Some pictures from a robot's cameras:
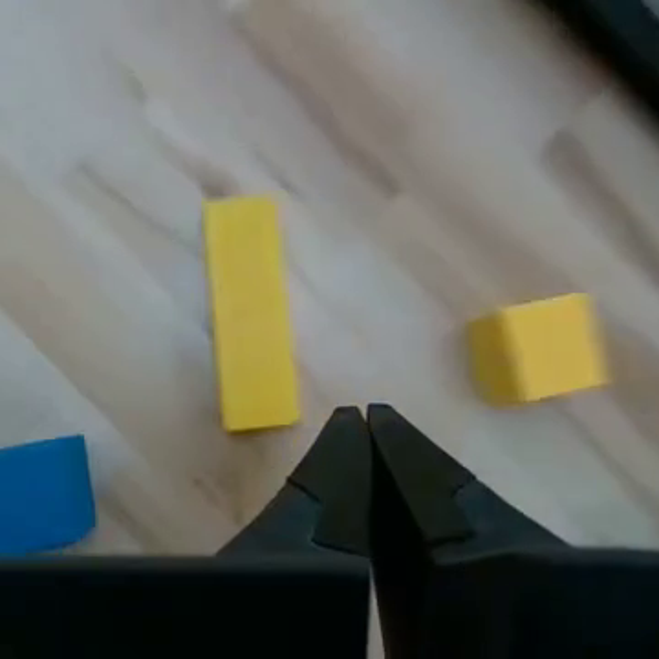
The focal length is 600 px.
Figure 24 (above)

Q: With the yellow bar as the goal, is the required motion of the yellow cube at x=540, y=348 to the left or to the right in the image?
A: left
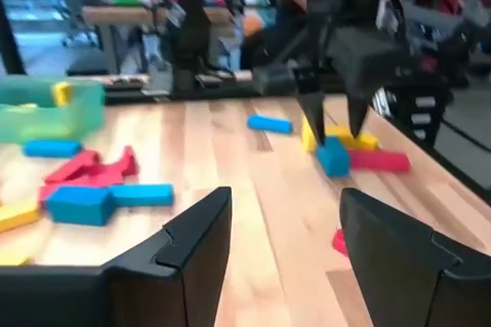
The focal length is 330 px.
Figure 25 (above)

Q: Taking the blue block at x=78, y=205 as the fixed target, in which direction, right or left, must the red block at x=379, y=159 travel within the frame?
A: left
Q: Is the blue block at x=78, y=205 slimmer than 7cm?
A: yes
